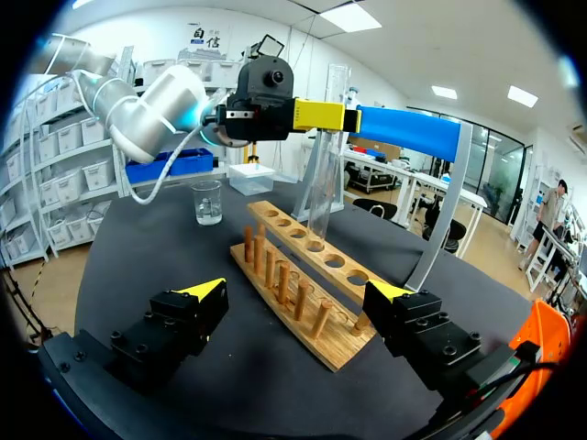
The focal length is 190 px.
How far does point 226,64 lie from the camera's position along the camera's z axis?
129.2cm

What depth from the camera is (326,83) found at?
265.3cm

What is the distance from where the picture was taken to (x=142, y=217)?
37.2cm

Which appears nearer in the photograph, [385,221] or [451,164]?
[385,221]

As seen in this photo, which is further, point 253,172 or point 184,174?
point 184,174

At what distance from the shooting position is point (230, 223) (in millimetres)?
403

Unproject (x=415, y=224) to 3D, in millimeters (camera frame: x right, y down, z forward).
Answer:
(1680, 144, 2376)

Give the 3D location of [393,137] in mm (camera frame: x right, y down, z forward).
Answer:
(159, -128, 276)

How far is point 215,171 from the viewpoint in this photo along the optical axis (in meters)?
1.677

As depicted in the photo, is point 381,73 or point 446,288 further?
point 381,73

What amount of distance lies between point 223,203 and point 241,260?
26.1 centimetres

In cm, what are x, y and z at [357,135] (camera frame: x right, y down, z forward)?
(11.2, -14.7, 32.9)

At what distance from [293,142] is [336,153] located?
279.3 cm

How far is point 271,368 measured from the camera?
0.478 ft

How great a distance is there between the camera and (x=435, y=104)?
389.7 cm

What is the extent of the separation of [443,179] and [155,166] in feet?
8.586

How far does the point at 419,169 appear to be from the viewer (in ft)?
16.171

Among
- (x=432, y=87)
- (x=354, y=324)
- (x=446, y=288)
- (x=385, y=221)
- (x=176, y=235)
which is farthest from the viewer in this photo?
(x=432, y=87)

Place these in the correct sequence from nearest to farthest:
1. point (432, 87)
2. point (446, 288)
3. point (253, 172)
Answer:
point (446, 288) < point (253, 172) < point (432, 87)

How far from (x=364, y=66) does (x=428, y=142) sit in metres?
4.210

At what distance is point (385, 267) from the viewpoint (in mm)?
311

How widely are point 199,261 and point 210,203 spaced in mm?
131

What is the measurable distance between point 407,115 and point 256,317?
0.373 meters
